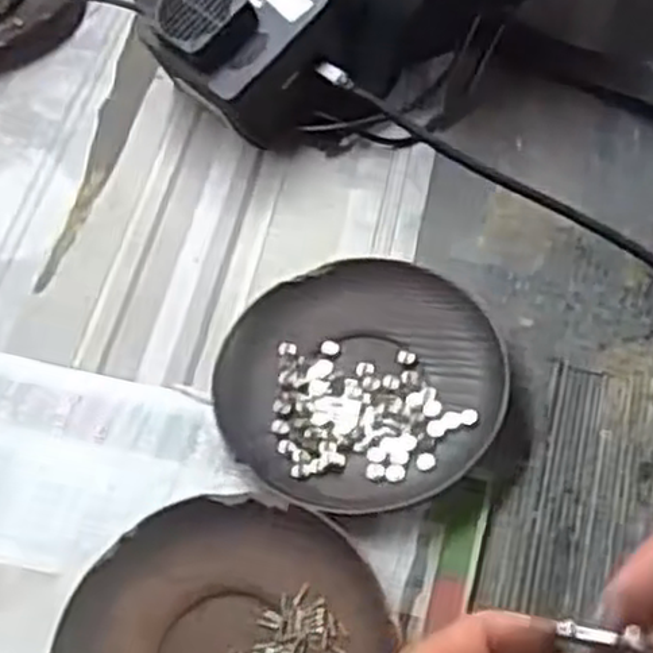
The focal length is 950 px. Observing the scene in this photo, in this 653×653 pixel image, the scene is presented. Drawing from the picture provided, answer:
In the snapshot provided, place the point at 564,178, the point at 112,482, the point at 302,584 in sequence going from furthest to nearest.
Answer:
the point at 564,178 → the point at 112,482 → the point at 302,584

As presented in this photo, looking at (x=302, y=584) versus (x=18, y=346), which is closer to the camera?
(x=302, y=584)

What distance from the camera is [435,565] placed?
1.185ft

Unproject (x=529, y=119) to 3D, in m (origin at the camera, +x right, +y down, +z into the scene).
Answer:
(0.102, -0.104, 0.465)

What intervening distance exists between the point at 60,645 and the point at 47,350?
0.442 feet

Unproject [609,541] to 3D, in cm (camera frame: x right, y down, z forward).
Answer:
(10.7, 8.1, 35.6)

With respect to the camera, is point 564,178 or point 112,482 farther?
point 564,178

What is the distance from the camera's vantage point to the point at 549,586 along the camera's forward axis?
35.2 cm

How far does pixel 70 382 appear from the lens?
0.417m

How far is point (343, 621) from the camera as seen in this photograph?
0.341 metres

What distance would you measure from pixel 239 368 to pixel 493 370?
0.105m

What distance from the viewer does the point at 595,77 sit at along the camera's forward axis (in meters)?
0.468

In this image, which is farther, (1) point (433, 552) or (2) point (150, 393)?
(2) point (150, 393)

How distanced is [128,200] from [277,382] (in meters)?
0.138

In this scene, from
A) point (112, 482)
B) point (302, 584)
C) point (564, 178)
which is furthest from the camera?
point (564, 178)

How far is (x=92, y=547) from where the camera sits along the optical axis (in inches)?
14.85

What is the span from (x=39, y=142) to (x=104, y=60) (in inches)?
2.46

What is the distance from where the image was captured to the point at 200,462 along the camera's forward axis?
0.391m

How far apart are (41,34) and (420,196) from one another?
0.796 feet

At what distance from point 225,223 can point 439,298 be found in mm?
117

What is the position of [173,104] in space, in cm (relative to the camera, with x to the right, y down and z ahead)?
(-8.0, -11.8, 49.9)

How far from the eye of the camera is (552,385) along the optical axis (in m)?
0.394

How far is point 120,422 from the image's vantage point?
0.404 metres
